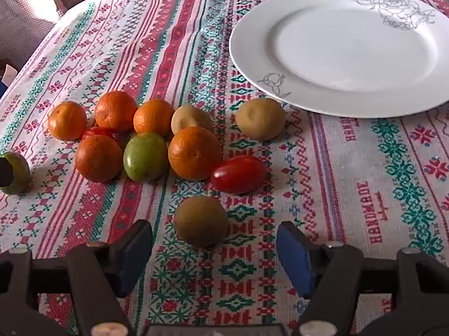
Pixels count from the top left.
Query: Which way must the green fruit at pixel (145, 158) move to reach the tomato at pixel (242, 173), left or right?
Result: right
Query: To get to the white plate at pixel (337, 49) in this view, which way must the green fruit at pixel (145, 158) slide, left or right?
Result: right
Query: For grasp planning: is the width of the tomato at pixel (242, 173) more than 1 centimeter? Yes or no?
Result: yes
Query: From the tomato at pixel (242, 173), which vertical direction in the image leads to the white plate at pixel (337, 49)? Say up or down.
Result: up
